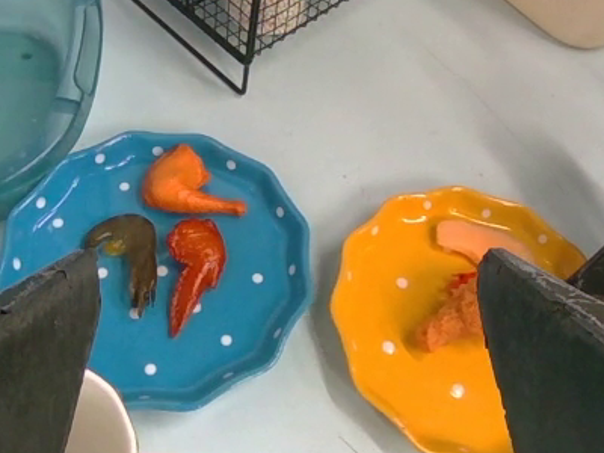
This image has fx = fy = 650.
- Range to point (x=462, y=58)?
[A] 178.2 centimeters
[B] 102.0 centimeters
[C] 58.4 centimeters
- [C] 58.4 centimeters
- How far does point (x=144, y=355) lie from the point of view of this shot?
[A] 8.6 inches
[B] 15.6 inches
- [B] 15.6 inches
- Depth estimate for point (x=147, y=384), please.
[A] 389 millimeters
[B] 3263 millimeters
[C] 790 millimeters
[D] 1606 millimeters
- [A] 389 millimeters
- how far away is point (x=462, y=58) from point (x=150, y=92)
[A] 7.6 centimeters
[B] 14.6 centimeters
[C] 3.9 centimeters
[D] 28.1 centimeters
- [D] 28.1 centimeters
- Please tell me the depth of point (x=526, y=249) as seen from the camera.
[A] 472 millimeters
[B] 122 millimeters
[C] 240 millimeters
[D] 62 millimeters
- [A] 472 millimeters
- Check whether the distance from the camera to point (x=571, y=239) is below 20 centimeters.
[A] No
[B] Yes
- [A] No
